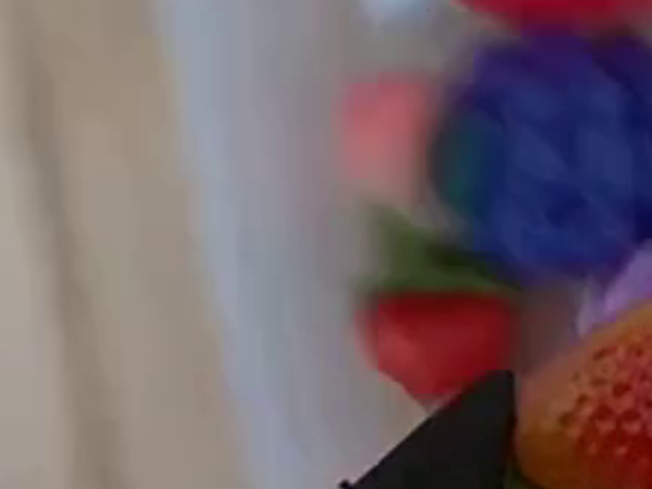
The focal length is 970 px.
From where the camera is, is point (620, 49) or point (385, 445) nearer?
point (620, 49)

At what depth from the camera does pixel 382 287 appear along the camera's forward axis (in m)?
0.193

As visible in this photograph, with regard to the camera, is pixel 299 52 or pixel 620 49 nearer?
pixel 620 49

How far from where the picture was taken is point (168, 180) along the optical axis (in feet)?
0.815

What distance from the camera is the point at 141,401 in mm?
254

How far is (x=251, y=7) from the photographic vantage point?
0.237m

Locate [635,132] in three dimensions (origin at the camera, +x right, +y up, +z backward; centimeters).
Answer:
(5.4, 2.0, -16.1)

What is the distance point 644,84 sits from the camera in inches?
6.42

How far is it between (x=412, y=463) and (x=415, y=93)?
4.93 inches

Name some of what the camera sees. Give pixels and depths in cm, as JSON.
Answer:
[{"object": "toy strawberry", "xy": [632, 415], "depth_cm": 9.0}]

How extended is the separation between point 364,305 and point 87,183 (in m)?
0.095

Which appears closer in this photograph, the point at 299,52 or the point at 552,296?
the point at 552,296

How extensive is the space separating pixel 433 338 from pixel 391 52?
0.071 meters

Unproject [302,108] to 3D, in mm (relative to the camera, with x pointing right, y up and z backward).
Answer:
(-4, 32, -232)

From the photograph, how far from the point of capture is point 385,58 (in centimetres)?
22.3

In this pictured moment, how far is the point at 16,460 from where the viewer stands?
0.270m

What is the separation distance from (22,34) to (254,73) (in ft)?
0.216

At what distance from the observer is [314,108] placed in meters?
0.231
